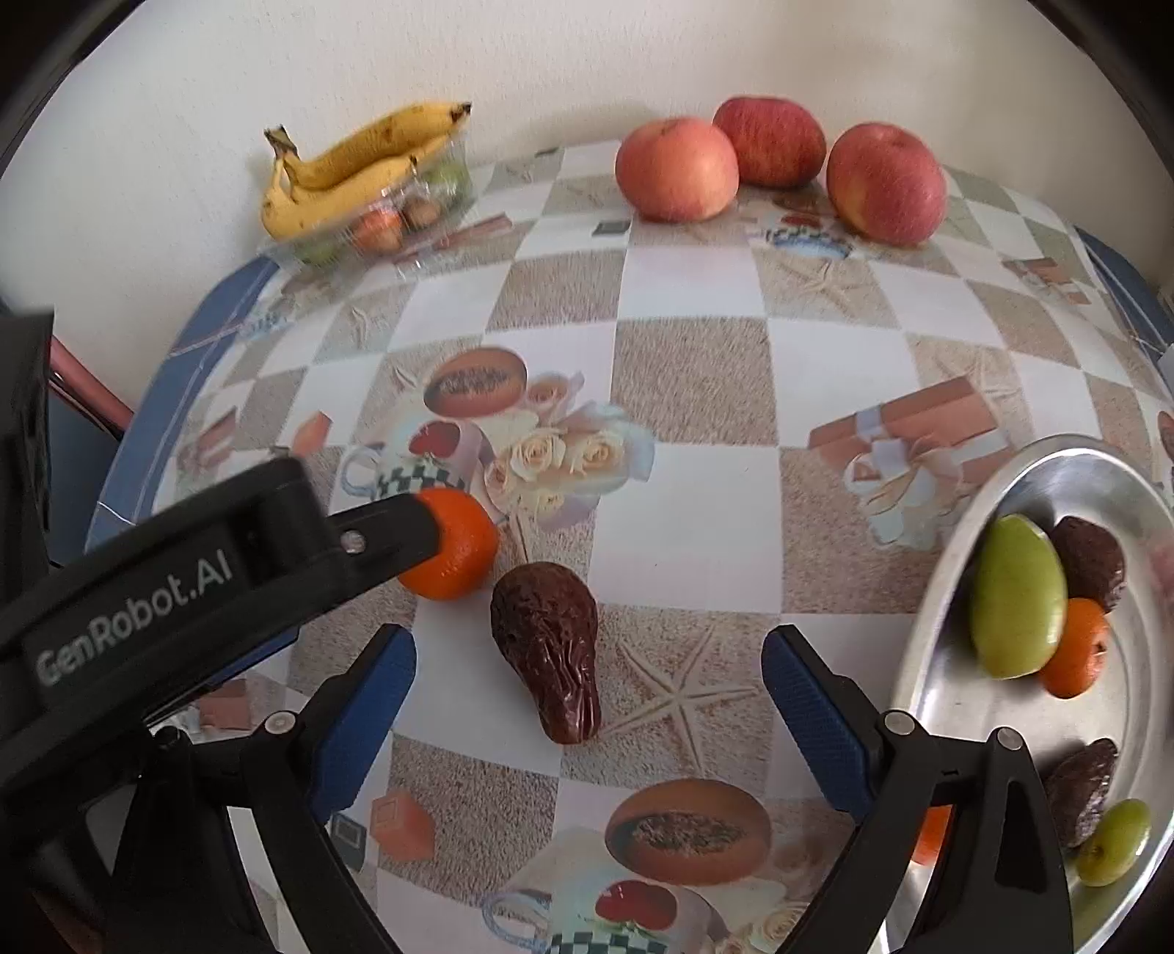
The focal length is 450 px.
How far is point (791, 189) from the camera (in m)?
0.224
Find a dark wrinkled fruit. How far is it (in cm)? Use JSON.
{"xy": [544, 617], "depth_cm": 12.0}
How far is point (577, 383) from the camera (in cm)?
18.4
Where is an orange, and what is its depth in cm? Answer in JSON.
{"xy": [462, 564], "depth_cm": 14.0}
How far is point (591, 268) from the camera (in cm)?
21.1
